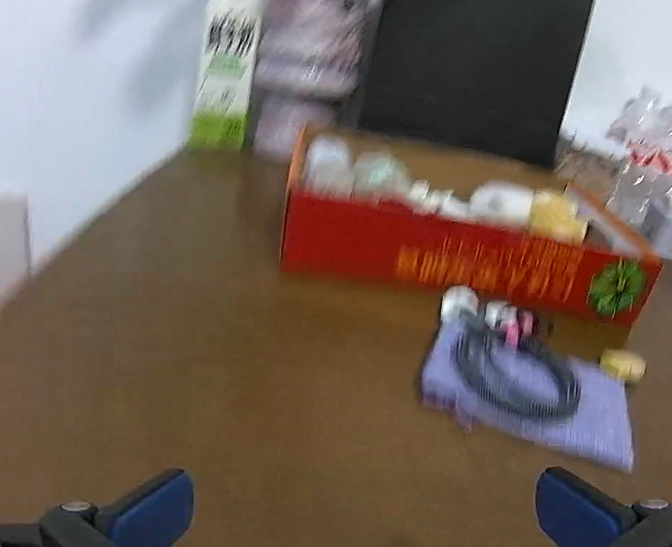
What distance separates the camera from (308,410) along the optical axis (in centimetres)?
28.3

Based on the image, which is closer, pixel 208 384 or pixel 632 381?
pixel 208 384

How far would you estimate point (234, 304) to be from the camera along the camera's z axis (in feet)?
1.200

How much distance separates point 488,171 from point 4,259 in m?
0.885

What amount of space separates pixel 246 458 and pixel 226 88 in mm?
551

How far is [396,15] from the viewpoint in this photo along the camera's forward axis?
1.990 feet

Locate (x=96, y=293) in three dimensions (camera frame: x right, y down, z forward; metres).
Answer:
(-0.167, 0.010, 0.353)

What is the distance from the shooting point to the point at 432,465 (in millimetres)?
260

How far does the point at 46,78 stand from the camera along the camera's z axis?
2.536ft

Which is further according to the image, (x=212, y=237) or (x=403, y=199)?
(x=403, y=199)

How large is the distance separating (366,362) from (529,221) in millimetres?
310

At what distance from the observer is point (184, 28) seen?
2.401ft

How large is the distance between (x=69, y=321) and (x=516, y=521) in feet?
0.944

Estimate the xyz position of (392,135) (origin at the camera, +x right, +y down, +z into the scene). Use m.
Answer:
(0.070, -0.176, 0.672)

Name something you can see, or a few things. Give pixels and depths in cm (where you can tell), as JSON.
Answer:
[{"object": "coiled dark cable", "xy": [516, 377]}, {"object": "small yellow block", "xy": [625, 365], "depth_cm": 35.5}, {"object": "red cardboard box", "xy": [443, 250], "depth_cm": 40.5}, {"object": "purple cloth pouch", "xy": [588, 431], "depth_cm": 29.4}]

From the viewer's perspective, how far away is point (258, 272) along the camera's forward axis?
411 millimetres

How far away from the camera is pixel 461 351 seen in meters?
0.323

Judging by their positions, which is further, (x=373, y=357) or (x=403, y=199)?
(x=403, y=199)
